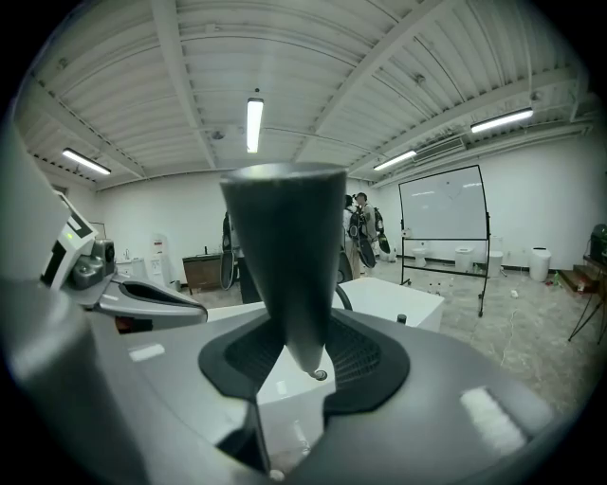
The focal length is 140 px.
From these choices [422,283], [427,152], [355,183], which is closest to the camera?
[422,283]

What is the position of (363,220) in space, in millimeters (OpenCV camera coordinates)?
(838, -279, 1995)

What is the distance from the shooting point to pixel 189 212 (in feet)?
8.556

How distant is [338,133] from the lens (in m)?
2.235

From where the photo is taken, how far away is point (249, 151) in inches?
83.52

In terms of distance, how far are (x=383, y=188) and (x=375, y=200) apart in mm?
495

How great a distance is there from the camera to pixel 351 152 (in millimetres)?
2948

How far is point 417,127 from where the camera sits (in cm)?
176.6

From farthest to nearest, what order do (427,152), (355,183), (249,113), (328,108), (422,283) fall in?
1. (355,183)
2. (427,152)
3. (422,283)
4. (328,108)
5. (249,113)

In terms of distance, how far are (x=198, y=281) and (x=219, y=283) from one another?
1.361ft

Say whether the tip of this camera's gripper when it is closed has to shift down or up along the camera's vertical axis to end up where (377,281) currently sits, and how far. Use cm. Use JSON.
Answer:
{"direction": "down", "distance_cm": 32.0}

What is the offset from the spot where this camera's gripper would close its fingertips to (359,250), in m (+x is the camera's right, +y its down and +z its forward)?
(0.733, 0.098, 1.759)

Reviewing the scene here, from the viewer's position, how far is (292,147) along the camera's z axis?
2.659m

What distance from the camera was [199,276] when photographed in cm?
233.5

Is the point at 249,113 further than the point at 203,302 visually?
No

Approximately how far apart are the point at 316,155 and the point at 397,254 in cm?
357.2

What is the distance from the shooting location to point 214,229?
2833 mm

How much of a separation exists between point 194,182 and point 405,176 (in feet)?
17.221

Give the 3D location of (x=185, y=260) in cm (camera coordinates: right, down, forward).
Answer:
(-225.2, 38.6, 220.1)

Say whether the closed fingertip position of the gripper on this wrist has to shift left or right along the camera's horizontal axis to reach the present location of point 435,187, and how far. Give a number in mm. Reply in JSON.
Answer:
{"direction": "right", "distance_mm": 1718}

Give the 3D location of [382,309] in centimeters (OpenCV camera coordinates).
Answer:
(44.9, 41.1, 73.6)

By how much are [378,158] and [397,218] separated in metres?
1.861

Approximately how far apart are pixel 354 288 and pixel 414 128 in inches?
117.00

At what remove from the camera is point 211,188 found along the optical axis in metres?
2.794

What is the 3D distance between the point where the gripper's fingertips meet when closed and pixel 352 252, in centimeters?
186.0

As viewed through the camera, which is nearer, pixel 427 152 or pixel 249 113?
pixel 249 113

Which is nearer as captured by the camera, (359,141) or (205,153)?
(205,153)
